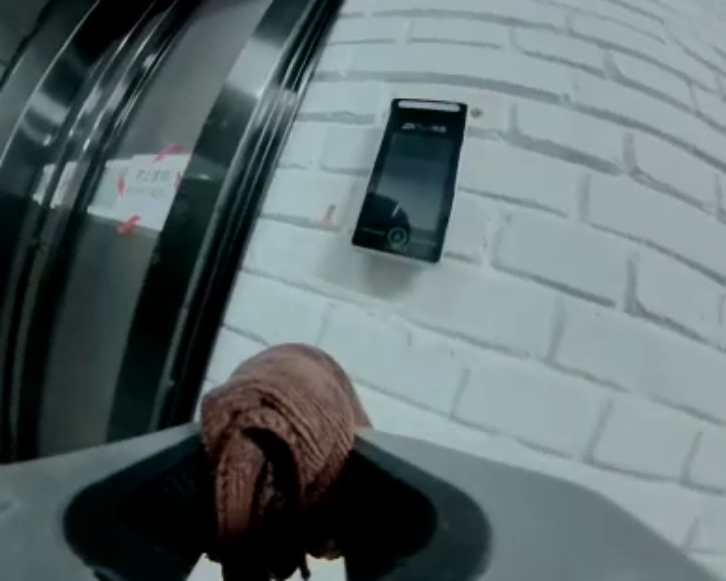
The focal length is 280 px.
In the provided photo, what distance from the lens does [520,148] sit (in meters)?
0.248

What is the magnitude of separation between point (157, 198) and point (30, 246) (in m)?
0.695

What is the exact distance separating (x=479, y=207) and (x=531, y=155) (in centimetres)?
7.7

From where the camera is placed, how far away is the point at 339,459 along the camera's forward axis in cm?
8.7

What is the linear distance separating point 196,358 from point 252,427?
0.233 metres

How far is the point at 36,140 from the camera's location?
2.754 feet

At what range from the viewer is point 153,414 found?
0.750 feet

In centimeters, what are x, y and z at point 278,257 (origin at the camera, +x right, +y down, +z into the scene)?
(-8.3, -3.3, 27.1)

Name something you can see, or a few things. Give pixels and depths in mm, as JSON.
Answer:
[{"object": "cloth", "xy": [274, 449], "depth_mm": 71}]

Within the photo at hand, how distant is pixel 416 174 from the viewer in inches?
9.18

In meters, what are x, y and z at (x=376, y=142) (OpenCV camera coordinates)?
(0.020, -0.149, 0.272)

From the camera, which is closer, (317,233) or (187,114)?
(317,233)

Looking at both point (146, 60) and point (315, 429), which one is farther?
point (146, 60)

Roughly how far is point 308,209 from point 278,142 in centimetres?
9.1

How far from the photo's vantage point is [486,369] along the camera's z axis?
0.229 m

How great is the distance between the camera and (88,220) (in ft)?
2.075

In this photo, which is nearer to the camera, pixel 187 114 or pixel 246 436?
pixel 246 436

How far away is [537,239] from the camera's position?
236mm
